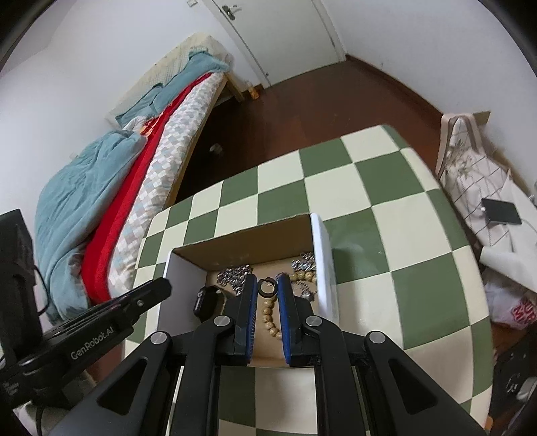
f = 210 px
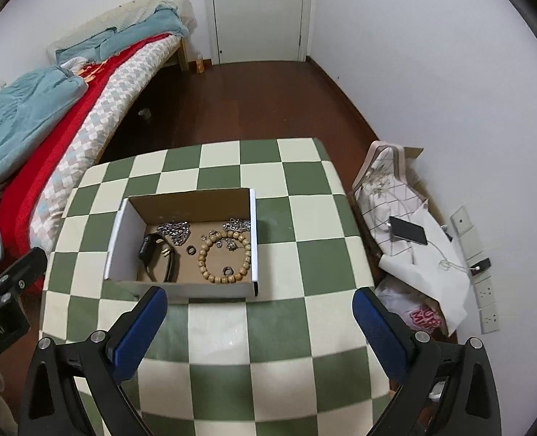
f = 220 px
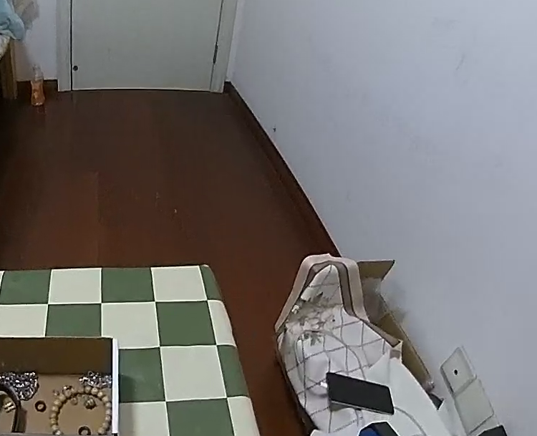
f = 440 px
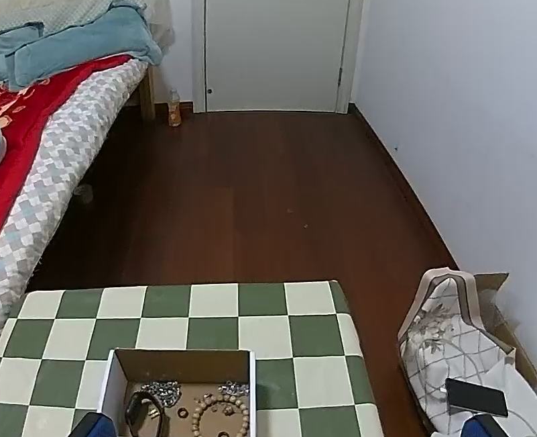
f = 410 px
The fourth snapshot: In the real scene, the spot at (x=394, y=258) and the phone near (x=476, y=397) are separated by 0.718 m, point to point.
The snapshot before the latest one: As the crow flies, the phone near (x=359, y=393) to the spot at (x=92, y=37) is 2.097 m.
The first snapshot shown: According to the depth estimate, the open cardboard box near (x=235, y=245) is 0.213 m from the camera.
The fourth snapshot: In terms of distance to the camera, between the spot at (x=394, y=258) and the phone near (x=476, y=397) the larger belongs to the spot at (x=394, y=258).
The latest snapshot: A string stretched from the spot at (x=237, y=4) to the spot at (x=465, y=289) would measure 1.891 m.
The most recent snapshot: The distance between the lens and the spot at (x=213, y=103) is 2.399 m.
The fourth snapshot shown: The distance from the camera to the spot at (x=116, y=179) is 1.791 m.
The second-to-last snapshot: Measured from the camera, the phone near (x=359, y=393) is 0.829 m away.
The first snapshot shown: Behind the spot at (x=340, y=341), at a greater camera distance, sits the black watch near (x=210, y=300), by 0.172 m.
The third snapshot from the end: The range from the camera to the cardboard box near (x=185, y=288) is 0.218 m.
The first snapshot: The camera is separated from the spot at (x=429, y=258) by 0.158 m.
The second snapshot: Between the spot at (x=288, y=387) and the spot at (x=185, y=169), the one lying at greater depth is the spot at (x=185, y=169).
